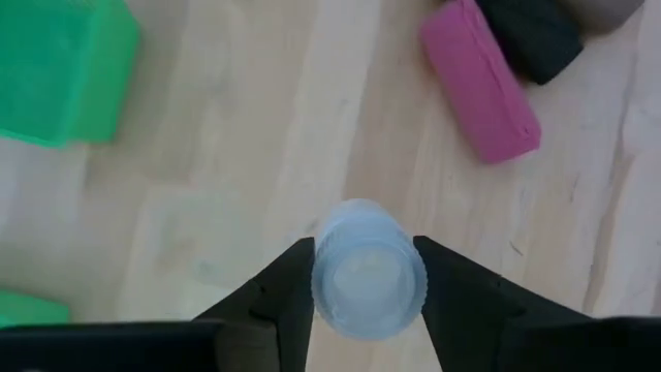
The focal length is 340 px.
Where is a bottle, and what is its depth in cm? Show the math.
Location: (368, 271)
Endpoints: (312, 269), (426, 269)
Size in pixels = 426 − 312 = 114 px
Physical size ≈ 2.9 cm
Distance from the camera = focal length × physical size ÷ size in pixels = 340 × 2.9 ÷ 114 = 8.6 cm
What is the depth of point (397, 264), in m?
0.084
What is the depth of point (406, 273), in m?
0.084
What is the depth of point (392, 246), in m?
0.083
